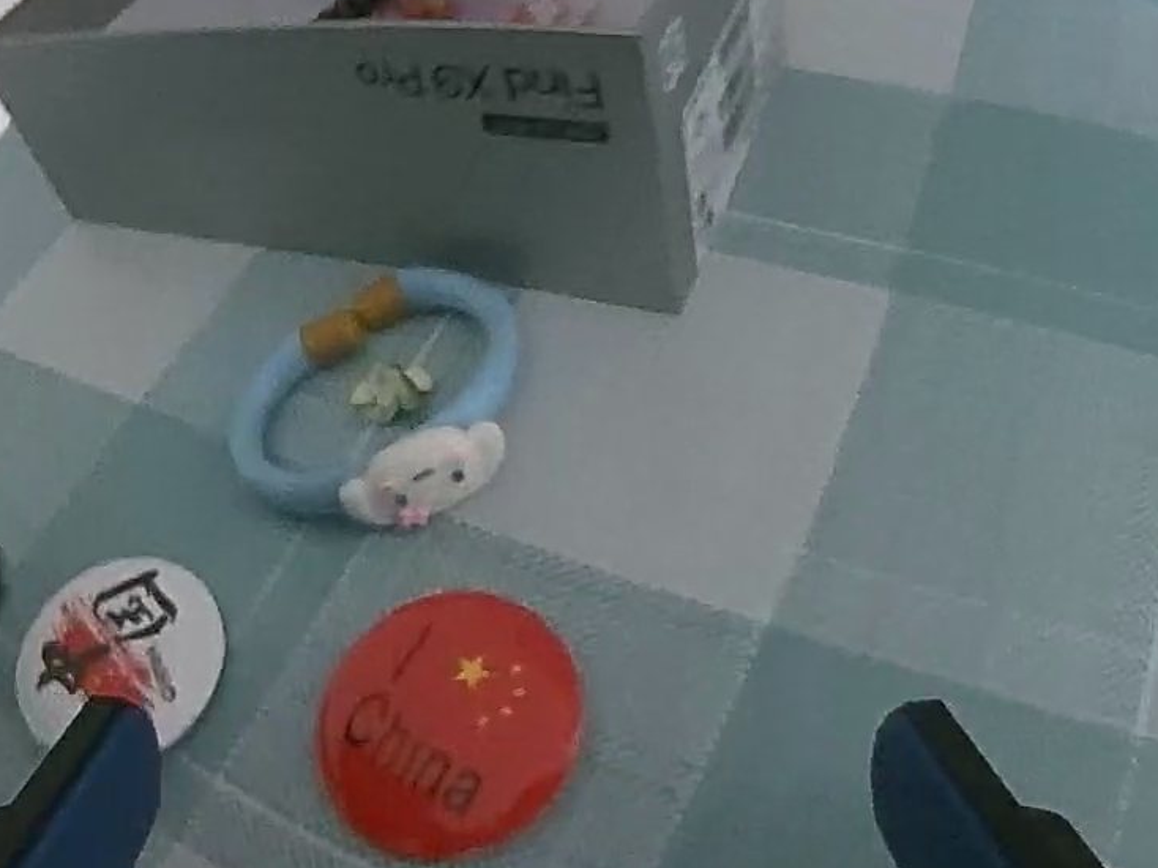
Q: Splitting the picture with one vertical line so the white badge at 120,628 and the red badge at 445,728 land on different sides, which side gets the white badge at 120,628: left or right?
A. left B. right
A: A.
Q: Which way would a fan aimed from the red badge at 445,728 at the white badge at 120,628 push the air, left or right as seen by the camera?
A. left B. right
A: A.
